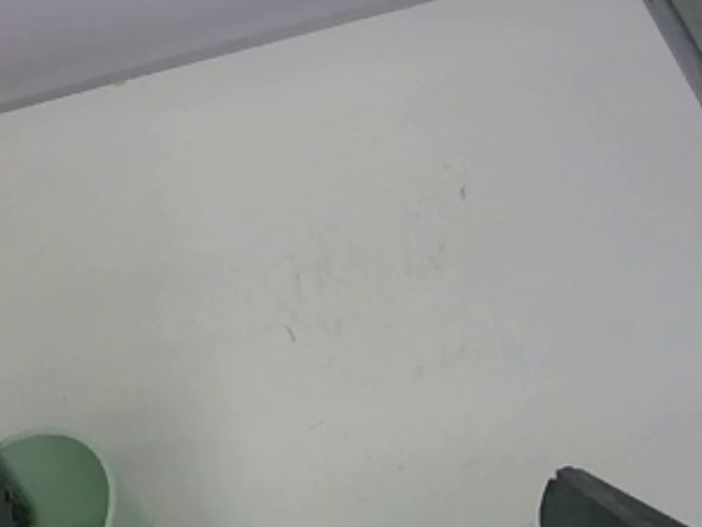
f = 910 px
how far away is the point at column 101, row 263 from the camera in this shot
[centimetres]
About 62.8 cm.
how far away is the point at column 356, row 315 from the camera in this shot
[centimetres]
About 56.5 cm.
how far away is the point at column 639, row 486 from the camera in this shot
[centimetres]
About 46.8 cm.
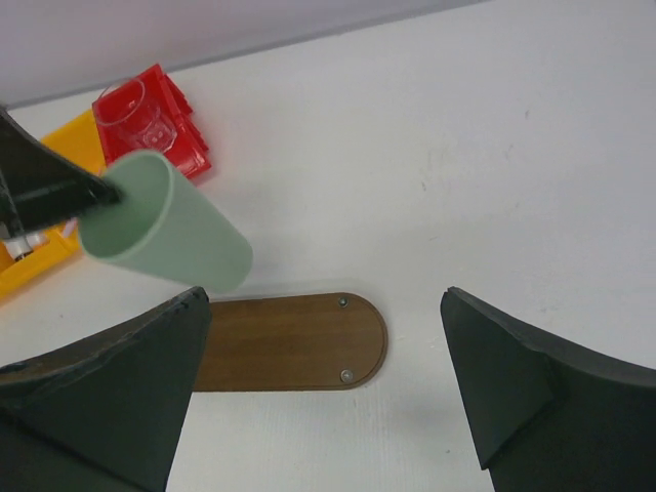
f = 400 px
how far away is the point at column 294, row 232 from the camera in this shot
[centimetres]
About 50.7 cm.
how far away is the point at column 105, row 434 from the camera in this shot
[centimetres]
About 8.0 cm.
how far away is the point at column 641, row 66 from the camera in this shot
[centimetres]
About 46.1 cm.
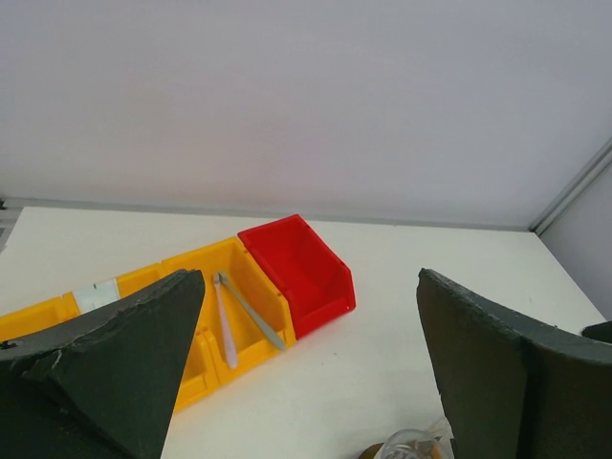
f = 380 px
how far away is the point at column 464, row 435 from the camera in this shot
[centimetres]
About 10.3 cm.
how far away is the point at column 284, row 125 from the camera in this shot
[centimetres]
About 64.0 cm.
how far away is the point at column 391, row 39 from the camera in this shot
[centimetres]
About 56.9 cm.
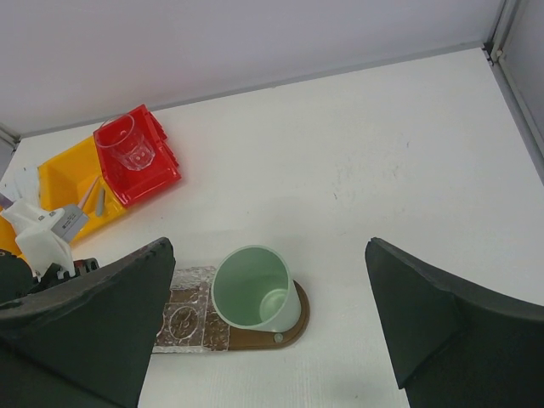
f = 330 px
how far away is the point at column 485, row 98 from the camera in this shot
[centimetres]
About 55.5 cm.
how far away is the point at column 37, row 211 from the camera in this shot
[centimetres]
About 32.9 cm.
how far away is the point at column 275, row 393 from the camera in this shot
[centimetres]
About 42.5 cm.
